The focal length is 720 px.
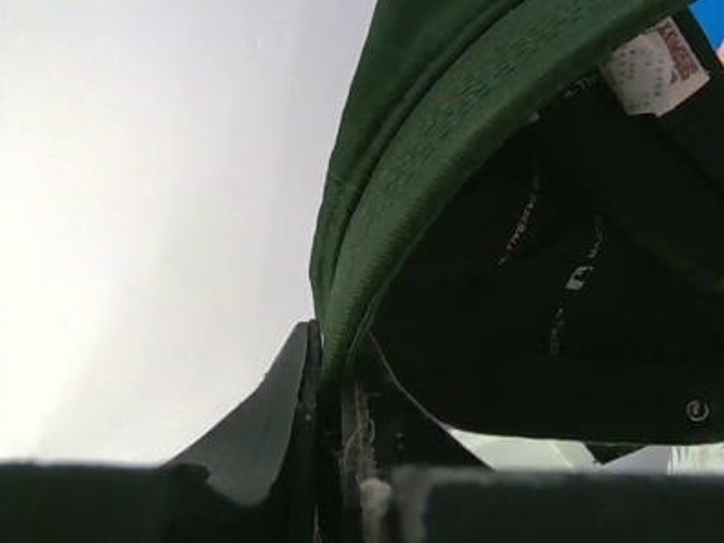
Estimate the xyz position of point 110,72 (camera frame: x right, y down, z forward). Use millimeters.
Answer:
(-325, -257, 899)

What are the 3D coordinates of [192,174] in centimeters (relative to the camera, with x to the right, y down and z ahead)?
(-21.9, -12.5, 91.3)

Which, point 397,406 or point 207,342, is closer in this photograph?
point 397,406

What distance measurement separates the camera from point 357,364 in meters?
0.112

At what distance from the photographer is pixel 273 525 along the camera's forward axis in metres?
0.048

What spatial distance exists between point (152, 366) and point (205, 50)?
0.420 meters

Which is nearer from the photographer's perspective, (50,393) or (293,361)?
(293,361)

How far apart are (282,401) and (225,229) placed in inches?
33.27

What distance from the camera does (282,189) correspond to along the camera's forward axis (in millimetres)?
911

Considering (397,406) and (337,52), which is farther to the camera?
(337,52)

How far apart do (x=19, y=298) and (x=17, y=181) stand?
0.158m

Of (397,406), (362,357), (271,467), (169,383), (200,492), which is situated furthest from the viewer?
(169,383)

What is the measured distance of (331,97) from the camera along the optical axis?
891 millimetres

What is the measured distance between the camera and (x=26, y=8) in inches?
35.12

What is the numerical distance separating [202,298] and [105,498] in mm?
925

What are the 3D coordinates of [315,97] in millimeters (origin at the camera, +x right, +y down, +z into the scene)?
(-59, -219, 892)

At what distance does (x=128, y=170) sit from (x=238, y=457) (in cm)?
90.2

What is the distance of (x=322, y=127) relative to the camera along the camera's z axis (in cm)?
89.7

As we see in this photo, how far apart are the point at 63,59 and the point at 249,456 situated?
0.951 metres

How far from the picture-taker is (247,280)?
930 millimetres

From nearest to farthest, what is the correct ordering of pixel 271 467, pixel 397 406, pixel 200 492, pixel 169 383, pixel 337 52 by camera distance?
pixel 200 492, pixel 271 467, pixel 397 406, pixel 337 52, pixel 169 383

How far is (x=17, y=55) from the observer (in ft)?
2.963

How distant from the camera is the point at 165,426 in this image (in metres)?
0.962
